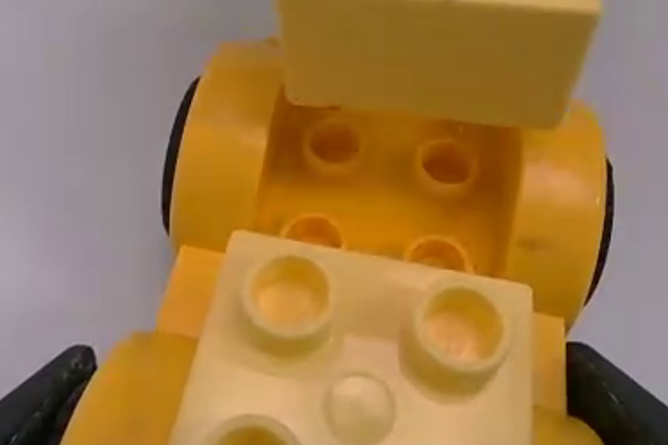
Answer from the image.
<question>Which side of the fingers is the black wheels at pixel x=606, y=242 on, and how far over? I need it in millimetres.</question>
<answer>From here, 40 millimetres to the right.</answer>
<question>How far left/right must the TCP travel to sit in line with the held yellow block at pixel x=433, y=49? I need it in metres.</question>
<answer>Close to 0.012 metres to the right.</answer>
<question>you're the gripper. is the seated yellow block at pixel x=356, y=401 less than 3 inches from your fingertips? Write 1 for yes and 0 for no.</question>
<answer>1</answer>
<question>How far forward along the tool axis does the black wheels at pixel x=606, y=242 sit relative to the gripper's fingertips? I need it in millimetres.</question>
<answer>Around 10 millimetres to go.</answer>
